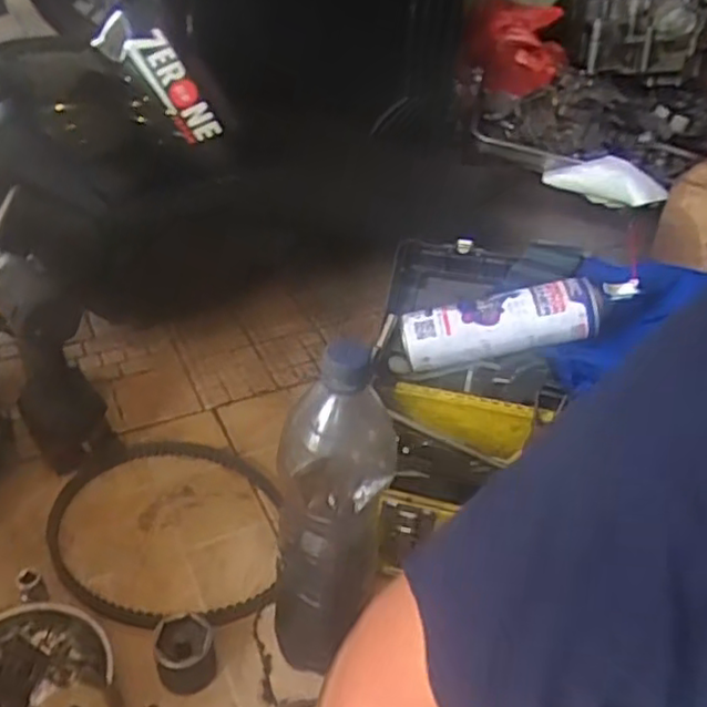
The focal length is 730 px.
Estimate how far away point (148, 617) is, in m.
0.778
